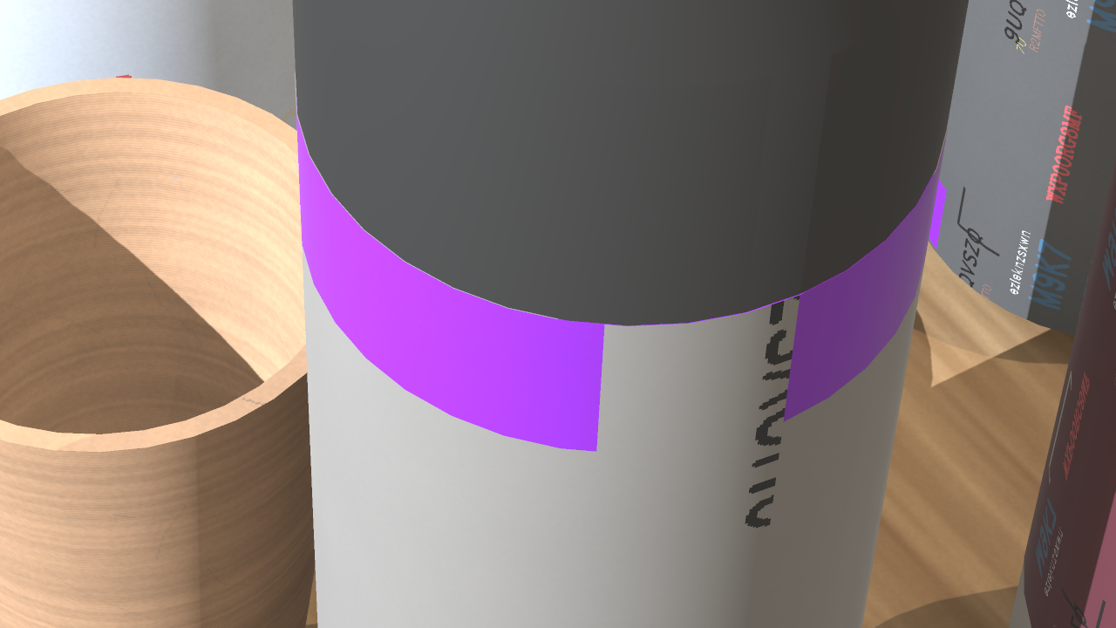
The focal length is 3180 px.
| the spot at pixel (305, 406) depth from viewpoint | 43 cm. |
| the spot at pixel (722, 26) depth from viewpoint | 32 cm. |
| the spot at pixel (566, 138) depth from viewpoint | 33 cm. |
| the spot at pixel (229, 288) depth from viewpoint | 48 cm. |
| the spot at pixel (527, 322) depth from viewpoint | 35 cm. |
